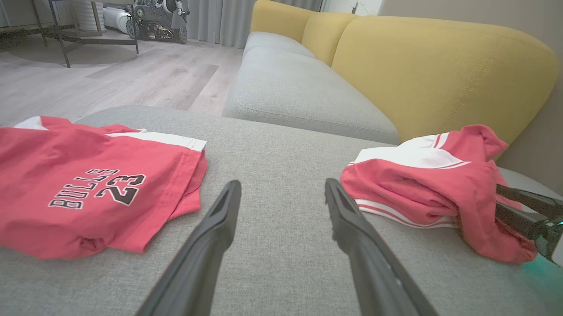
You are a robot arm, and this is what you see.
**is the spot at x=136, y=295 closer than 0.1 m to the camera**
no

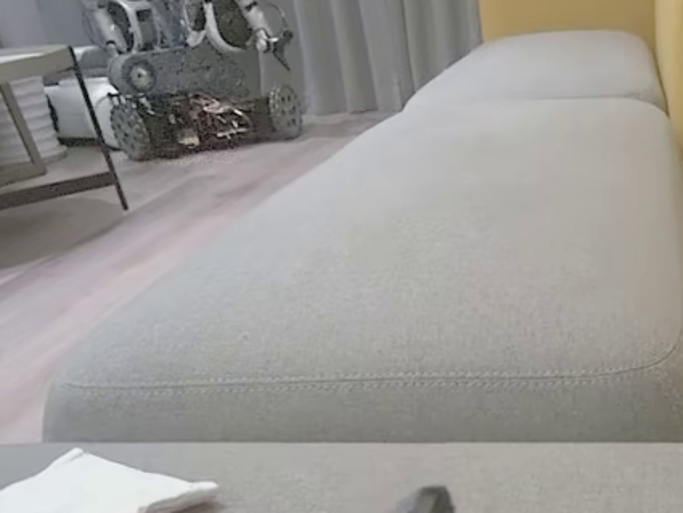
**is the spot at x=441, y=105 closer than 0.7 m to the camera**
no

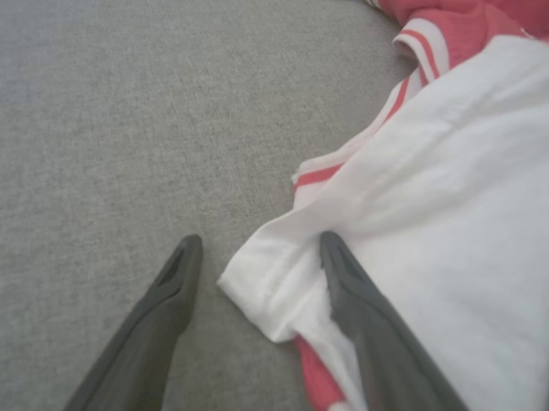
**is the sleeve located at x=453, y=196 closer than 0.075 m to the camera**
no

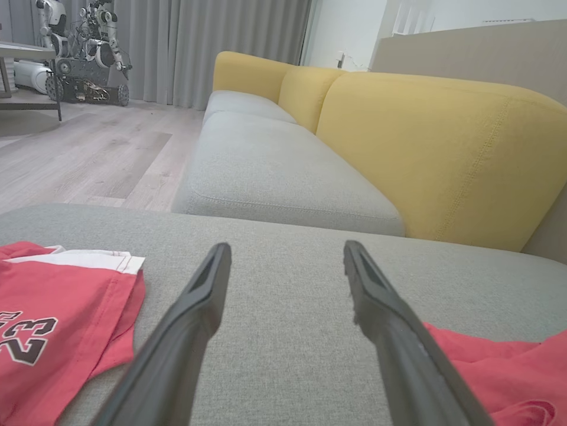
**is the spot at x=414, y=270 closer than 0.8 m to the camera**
yes

